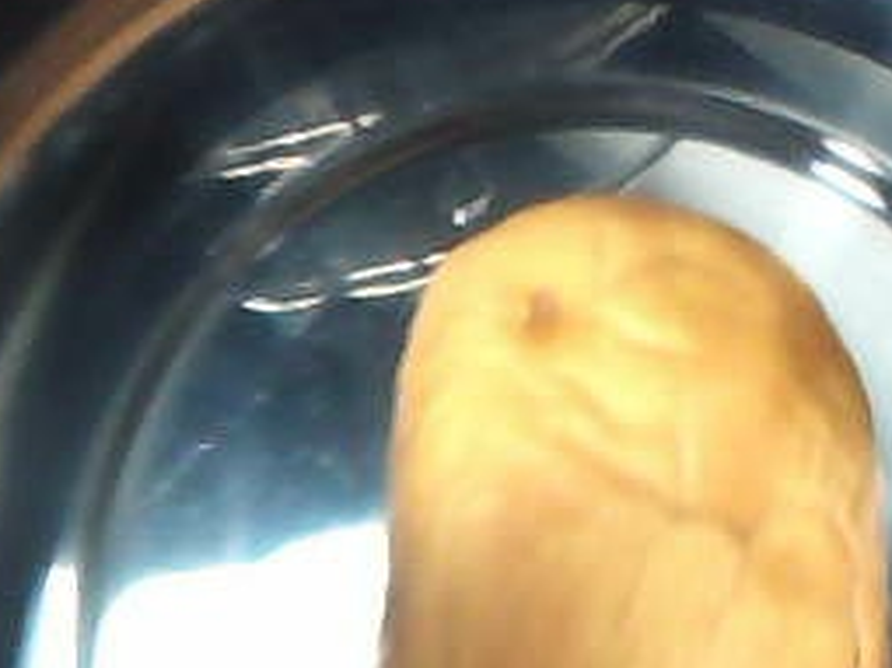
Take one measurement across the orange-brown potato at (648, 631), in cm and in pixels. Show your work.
Actual span ≈ 4.7 cm
Edges: (379, 631), (890, 631)
Span in the image = 890 - 379 = 511 px
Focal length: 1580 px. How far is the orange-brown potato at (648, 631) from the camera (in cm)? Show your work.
Depth = focal length × actual span / span in the image = 1580 × 4.7 / 511 = 14.5 cm
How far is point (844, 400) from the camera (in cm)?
15.0
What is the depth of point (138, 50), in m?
0.180
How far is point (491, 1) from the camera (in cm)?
19.8
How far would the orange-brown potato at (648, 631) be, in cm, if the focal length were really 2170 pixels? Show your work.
Depth = focal length × actual span / span in the image = 2170 × 4.7 / 511 = 20.0 cm
